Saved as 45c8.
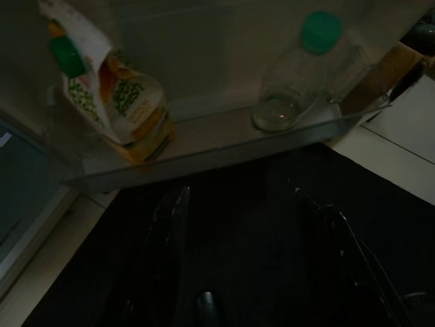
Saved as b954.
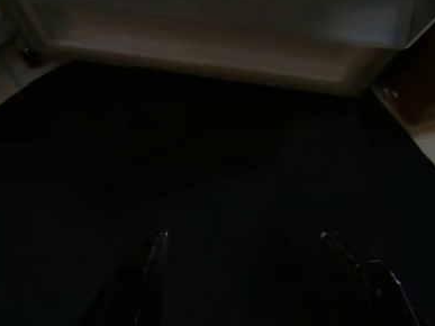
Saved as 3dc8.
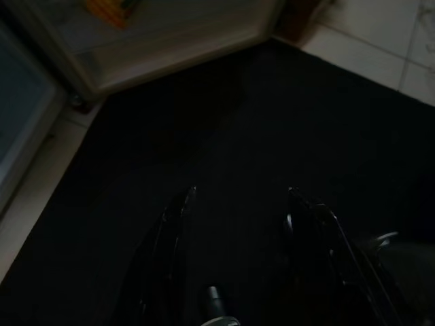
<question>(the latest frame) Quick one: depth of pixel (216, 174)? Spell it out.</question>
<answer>sixty-seven centimetres</answer>
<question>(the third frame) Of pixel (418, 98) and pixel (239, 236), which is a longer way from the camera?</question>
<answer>pixel (418, 98)</answer>
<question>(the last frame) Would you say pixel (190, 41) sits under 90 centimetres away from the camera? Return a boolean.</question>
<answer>true</answer>
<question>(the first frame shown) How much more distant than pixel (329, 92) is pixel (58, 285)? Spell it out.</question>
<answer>nineteen centimetres</answer>
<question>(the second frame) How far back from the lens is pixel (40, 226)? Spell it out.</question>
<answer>sixty-six centimetres</answer>
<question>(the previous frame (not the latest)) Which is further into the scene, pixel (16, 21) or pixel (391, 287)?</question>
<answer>pixel (16, 21)</answer>
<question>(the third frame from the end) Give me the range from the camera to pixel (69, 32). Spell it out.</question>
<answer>nineteen centimetres</answer>
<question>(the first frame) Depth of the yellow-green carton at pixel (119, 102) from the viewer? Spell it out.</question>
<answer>twenty-four centimetres</answer>
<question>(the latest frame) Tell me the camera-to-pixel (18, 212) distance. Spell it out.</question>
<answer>fifty-nine centimetres</answer>
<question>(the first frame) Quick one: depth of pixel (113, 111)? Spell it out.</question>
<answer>twenty-three centimetres</answer>
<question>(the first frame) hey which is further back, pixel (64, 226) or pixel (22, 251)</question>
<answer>pixel (64, 226)</answer>
